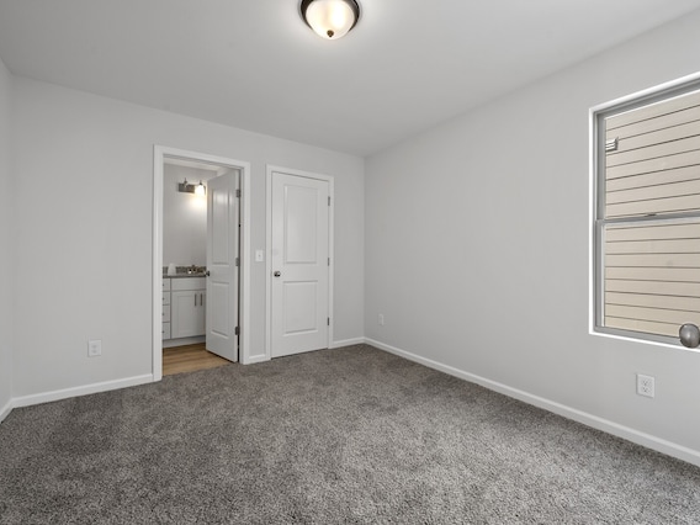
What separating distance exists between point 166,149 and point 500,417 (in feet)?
11.7

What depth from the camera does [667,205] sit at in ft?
6.94

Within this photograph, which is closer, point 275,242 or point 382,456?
point 382,456

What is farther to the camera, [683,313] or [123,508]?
[683,313]

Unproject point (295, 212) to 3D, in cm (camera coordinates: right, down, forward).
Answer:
(-63, -58, 420)

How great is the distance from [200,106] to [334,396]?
278 cm

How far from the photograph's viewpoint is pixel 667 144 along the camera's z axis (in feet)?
6.94

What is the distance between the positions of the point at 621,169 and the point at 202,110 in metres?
3.38

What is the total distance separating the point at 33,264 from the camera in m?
2.80

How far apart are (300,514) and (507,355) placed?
2.05 meters

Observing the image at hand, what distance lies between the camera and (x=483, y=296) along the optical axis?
10.3 ft

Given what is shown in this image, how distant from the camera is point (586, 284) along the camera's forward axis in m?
2.40

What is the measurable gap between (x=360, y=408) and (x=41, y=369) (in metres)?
2.47

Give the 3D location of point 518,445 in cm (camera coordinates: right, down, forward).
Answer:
(100, 109, 213)

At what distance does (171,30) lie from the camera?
2.21 m

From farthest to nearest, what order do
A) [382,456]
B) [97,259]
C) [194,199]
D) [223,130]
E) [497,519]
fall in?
[194,199], [223,130], [97,259], [382,456], [497,519]

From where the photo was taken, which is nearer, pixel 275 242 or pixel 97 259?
pixel 97 259

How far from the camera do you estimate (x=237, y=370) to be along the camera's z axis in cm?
361

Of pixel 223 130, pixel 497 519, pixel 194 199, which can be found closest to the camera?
pixel 497 519

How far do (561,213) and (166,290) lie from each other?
4430 millimetres

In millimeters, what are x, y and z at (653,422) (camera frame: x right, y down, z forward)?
(1779, 933, 2070)

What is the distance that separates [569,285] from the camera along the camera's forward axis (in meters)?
2.49

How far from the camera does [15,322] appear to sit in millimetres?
2738
